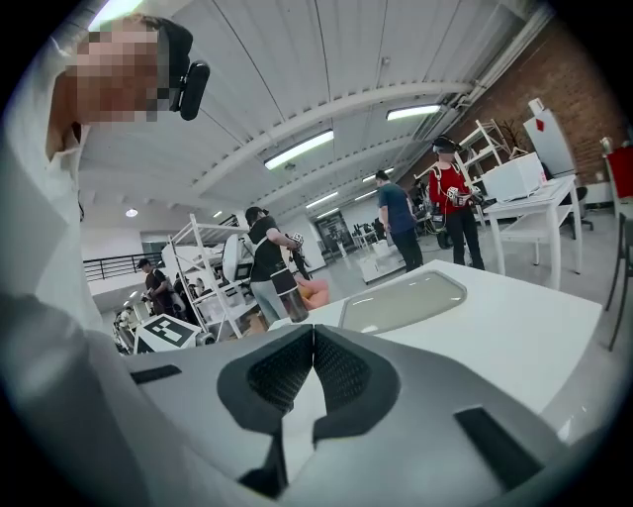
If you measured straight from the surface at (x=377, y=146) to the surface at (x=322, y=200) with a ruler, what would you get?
I get 2.44 m.
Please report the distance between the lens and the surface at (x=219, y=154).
Maybe 1.88 m.
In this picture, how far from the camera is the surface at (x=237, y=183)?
Looks like 2.91 m.
